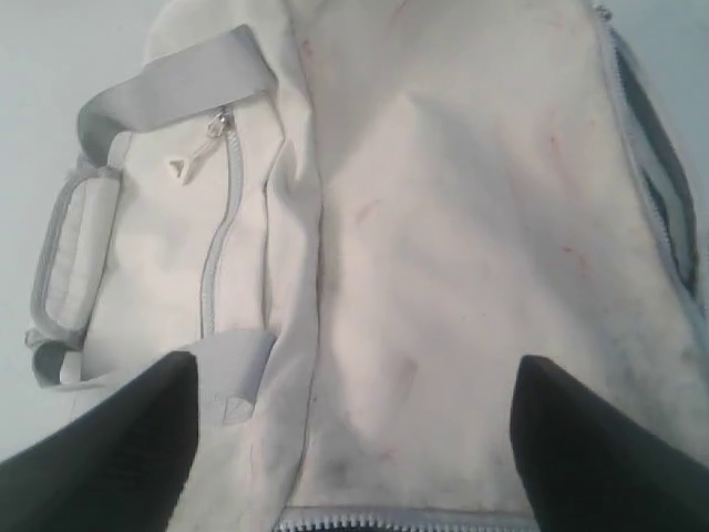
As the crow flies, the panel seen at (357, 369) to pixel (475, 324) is 63 mm.
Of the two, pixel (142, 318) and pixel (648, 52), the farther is pixel (648, 52).
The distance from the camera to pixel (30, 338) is 361 mm.
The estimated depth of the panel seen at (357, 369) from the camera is 270 mm.
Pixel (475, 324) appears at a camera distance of 271 mm.
